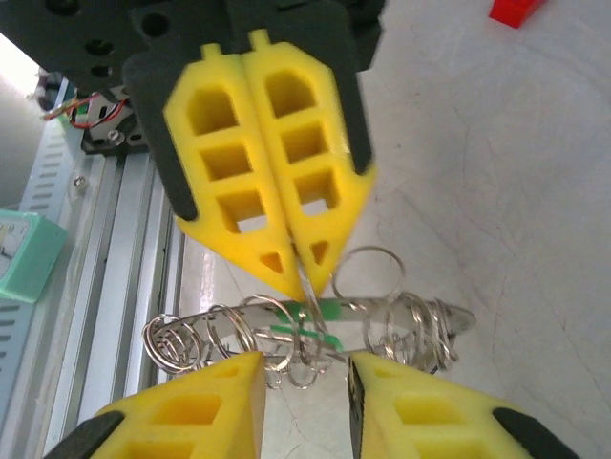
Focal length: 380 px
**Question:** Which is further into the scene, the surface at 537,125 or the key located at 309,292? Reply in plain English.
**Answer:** I'd go with the surface at 537,125.

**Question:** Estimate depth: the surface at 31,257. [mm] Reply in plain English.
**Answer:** The camera is 267 millimeters from the surface at 31,257.

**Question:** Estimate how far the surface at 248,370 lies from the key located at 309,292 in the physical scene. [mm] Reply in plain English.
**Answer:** 26 millimeters

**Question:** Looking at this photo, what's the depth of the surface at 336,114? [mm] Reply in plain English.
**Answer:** Roughly 88 millimeters from the viewpoint.

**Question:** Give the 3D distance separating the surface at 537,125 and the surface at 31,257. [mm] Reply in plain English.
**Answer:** Looks like 403 millimeters.

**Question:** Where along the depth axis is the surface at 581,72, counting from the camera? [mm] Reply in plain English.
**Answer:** Maybe 324 millimeters.

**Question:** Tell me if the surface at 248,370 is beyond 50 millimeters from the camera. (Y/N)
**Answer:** Y

